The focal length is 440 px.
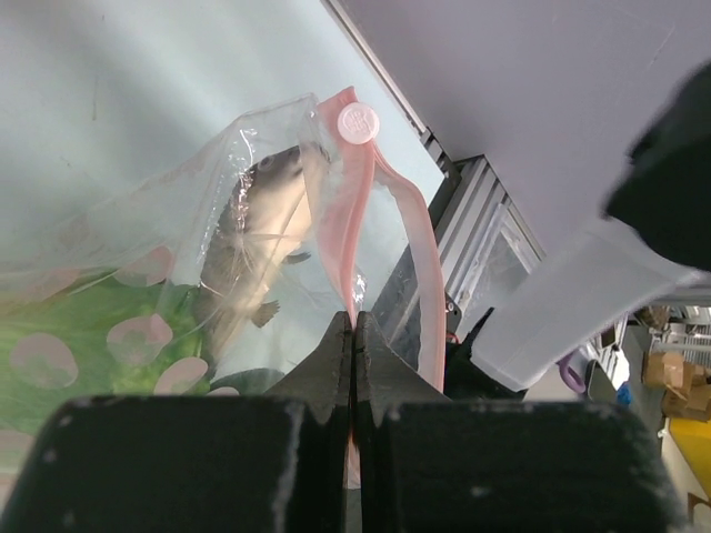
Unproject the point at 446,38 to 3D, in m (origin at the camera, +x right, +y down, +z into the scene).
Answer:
(0.102, -0.273, 0.507)

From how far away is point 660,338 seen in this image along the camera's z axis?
3638 mm

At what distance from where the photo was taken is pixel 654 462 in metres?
0.032

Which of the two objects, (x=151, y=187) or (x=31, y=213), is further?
(x=151, y=187)

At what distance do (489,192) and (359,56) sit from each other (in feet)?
0.872

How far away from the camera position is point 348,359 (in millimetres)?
103

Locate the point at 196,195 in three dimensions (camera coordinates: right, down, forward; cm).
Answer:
(-14.3, -6.5, 37.8)

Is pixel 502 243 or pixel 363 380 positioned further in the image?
pixel 502 243

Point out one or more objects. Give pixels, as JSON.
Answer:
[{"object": "grey fish", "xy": [250, 233]}]

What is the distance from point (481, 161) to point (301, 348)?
1.224ft

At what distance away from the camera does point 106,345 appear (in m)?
0.316

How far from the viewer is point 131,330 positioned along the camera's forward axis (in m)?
0.325

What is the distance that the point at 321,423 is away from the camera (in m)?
0.043

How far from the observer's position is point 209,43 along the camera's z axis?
36.6cm

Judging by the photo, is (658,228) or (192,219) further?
(192,219)

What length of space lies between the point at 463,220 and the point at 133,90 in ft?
1.339

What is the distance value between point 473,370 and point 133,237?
0.305m

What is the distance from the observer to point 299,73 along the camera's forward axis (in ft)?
1.397
